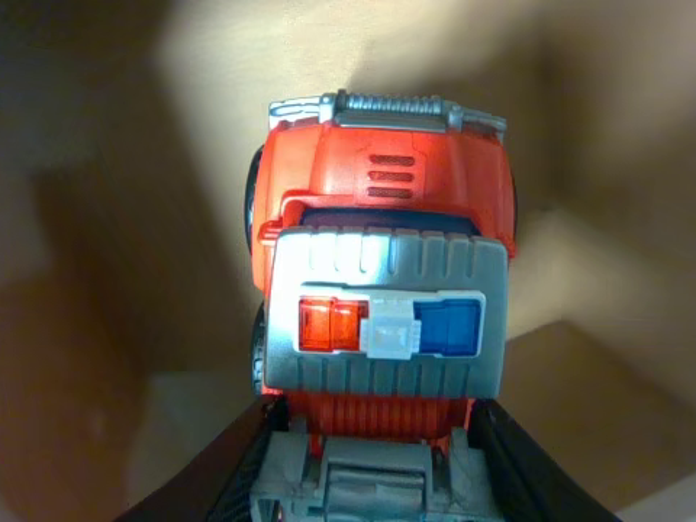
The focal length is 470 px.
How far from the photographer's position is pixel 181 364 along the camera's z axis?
185 millimetres

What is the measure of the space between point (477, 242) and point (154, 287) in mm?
133

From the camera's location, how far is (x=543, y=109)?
0.601 ft

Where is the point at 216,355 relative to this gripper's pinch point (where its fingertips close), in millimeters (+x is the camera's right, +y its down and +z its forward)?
(-56, 3, 92)

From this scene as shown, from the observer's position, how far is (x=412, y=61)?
168 mm

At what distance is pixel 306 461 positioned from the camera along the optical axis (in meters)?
0.075

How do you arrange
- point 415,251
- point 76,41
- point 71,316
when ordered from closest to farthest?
point 415,251 → point 76,41 → point 71,316

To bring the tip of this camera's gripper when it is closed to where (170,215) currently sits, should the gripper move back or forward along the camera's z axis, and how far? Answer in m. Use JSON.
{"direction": "forward", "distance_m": 0.070}

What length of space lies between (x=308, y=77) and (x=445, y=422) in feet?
0.406

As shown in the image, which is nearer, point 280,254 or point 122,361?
point 280,254

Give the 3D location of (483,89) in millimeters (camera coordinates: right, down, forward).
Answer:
(52, -66, 176)

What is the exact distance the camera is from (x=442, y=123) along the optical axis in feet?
0.276

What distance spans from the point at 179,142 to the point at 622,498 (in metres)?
0.185

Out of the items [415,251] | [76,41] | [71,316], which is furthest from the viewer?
[71,316]

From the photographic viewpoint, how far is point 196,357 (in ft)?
0.608

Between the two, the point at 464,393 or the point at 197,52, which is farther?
the point at 197,52

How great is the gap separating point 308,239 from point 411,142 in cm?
2.6

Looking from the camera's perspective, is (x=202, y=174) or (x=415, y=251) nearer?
(x=415, y=251)

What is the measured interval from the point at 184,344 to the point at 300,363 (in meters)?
0.121

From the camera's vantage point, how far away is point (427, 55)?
0.552 ft

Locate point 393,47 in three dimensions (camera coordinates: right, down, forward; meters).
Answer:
(0.016, -0.075, 0.164)

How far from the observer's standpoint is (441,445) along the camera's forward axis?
8.1cm

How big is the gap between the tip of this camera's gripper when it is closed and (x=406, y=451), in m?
0.020

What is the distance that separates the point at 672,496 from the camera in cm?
14.4

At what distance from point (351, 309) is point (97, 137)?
0.119 meters

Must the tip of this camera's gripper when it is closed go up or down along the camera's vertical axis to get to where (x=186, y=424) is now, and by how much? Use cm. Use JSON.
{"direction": "down", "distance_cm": 3.2}

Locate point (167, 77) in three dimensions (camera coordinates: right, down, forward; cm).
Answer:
(-5.7, -5.8, 15.0)
